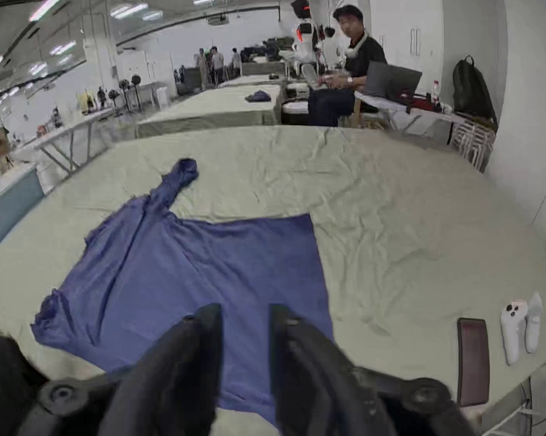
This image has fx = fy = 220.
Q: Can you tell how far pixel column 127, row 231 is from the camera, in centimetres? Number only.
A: 46.3
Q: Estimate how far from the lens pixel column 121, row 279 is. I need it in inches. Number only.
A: 14.3
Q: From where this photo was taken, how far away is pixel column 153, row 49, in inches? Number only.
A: 206.3
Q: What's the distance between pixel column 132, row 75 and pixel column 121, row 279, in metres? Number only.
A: 7.607
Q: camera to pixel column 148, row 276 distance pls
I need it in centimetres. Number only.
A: 37.5
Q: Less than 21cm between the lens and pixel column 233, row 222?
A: no
